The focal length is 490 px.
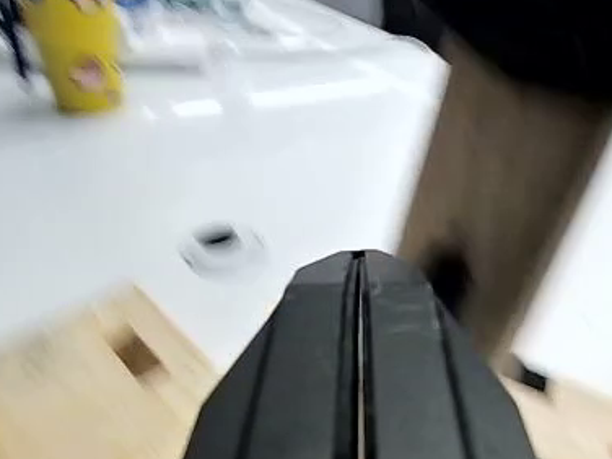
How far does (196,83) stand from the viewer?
0.621m

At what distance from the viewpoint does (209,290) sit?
31.5cm

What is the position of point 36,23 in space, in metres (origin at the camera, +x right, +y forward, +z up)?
(-0.242, 0.475, 0.187)

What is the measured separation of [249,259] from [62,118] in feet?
0.966

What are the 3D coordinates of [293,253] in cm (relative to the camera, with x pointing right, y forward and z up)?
(-0.8, 34.9, -1.7)

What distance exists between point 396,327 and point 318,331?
11 mm

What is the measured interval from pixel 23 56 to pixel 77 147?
13.2 centimetres

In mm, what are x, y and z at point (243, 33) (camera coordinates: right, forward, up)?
(-100, 819, 320)

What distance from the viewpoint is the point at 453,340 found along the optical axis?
0.216ft

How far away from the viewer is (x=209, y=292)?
0.313 m

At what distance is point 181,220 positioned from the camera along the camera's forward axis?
377mm

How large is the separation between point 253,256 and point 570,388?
210 millimetres

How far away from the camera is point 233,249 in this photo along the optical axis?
347 millimetres

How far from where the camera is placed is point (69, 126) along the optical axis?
49.9 cm

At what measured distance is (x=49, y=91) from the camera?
22.33 inches

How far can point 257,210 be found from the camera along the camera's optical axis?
39.3cm
